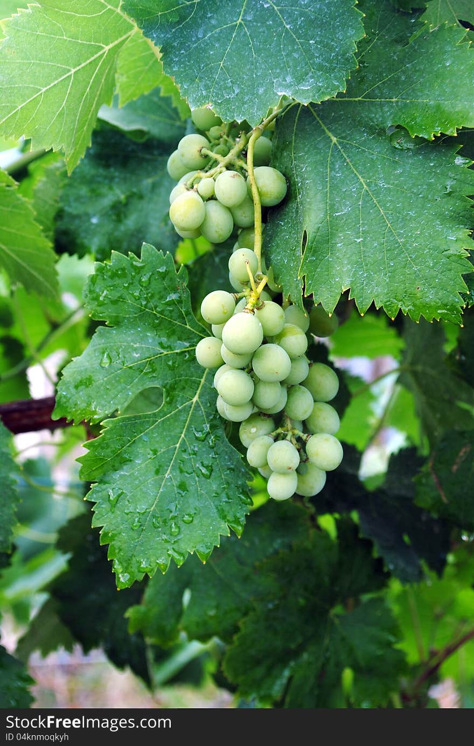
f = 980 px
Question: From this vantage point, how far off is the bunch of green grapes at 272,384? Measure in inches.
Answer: Somewhere near 16.9 in.

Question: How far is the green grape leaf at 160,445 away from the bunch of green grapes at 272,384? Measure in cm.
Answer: Close to 7.1 cm.

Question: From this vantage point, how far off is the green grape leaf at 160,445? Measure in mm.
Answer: Estimated at 468 mm.

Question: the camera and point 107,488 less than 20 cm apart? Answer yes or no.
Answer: No

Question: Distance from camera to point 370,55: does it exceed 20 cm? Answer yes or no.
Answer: Yes

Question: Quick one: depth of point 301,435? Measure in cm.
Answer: 44.5 cm or so.

